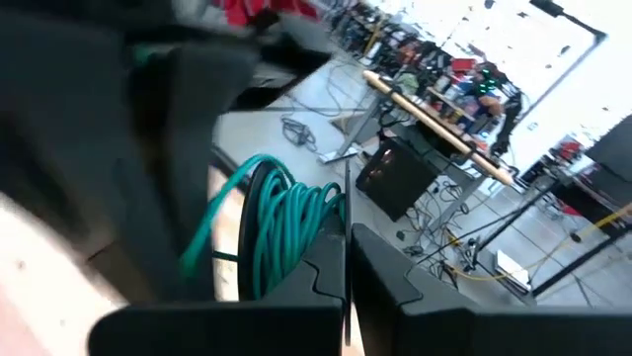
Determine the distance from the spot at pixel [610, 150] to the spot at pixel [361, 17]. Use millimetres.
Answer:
3815
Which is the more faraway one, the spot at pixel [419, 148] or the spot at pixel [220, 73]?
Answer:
spot at pixel [419, 148]
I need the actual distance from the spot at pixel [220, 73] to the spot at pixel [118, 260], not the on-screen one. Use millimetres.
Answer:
54
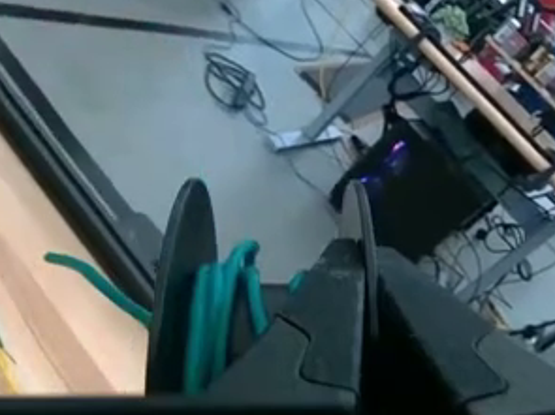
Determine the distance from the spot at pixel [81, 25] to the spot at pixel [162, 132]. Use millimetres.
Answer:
535
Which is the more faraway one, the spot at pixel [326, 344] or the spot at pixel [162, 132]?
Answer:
spot at pixel [162, 132]
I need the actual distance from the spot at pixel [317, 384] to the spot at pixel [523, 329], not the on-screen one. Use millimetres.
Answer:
3018
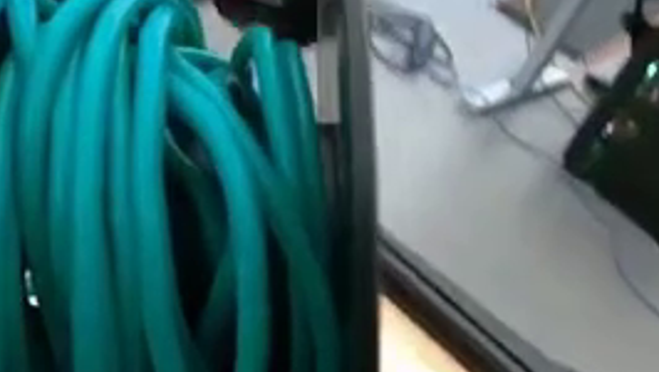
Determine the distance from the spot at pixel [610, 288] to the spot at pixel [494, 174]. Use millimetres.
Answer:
447
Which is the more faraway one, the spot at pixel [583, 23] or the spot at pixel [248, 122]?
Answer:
spot at pixel [583, 23]
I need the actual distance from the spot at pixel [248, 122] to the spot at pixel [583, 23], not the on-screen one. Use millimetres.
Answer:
2937
